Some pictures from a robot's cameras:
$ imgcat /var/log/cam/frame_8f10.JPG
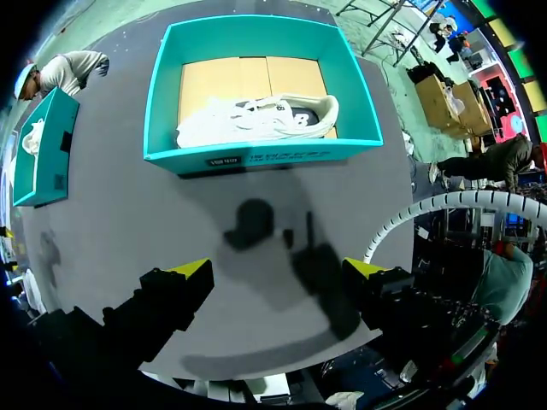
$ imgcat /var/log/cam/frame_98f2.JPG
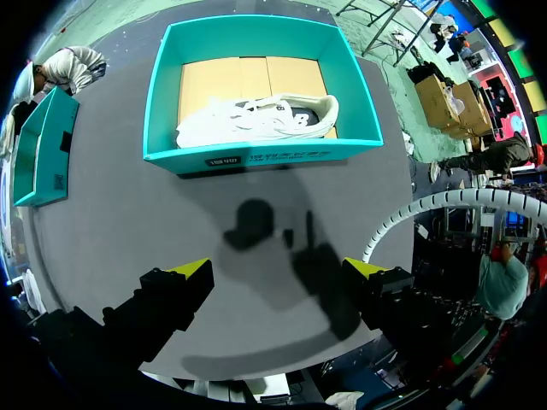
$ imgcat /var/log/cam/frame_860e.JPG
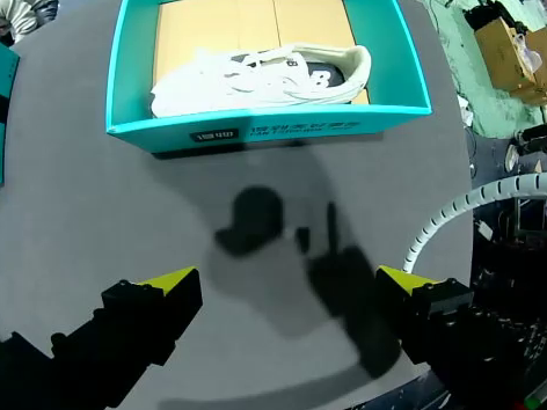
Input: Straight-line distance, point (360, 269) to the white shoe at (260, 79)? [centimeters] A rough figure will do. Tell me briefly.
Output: approx 33 cm
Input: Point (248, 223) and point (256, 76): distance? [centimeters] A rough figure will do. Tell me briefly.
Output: Roughly 20 cm.
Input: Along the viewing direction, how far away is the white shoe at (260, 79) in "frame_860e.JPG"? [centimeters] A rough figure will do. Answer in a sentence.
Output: It's about 25 cm away.
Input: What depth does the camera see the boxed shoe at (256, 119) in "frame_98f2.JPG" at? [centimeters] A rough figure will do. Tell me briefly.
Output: 26 cm or so.
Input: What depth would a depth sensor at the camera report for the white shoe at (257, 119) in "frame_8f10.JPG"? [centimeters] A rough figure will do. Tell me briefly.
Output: Roughly 26 cm from the viewpoint.
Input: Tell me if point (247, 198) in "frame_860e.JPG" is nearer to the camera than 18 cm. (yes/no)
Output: no
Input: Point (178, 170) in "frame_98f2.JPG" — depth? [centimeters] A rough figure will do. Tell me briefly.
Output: Around 28 cm.
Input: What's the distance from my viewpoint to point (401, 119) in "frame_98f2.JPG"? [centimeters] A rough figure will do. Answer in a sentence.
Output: I'd say 139 cm.
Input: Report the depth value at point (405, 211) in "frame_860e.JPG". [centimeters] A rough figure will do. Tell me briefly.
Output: 40 cm from the camera.
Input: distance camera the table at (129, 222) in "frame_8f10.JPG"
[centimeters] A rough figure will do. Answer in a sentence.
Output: The camera is 30 cm from the table at (129, 222) in "frame_8f10.JPG".
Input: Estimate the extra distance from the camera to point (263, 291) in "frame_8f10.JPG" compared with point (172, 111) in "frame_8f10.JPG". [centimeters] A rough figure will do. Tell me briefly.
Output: 7 cm more distance.
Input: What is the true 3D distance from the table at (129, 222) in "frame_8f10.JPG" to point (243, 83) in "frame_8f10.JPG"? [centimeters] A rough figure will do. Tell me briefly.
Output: Just about 40 cm.
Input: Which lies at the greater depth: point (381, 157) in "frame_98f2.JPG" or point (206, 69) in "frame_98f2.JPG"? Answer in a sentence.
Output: I think point (381, 157) in "frame_98f2.JPG".
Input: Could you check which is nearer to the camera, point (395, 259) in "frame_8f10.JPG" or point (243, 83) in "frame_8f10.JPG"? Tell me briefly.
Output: Should be point (243, 83) in "frame_8f10.JPG".
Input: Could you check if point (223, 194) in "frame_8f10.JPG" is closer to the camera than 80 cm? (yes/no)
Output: yes
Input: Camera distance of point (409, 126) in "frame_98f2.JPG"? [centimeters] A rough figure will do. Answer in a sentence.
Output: It's about 143 cm away.
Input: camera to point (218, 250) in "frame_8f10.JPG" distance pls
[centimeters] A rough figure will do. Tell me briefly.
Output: Roughly 34 cm.
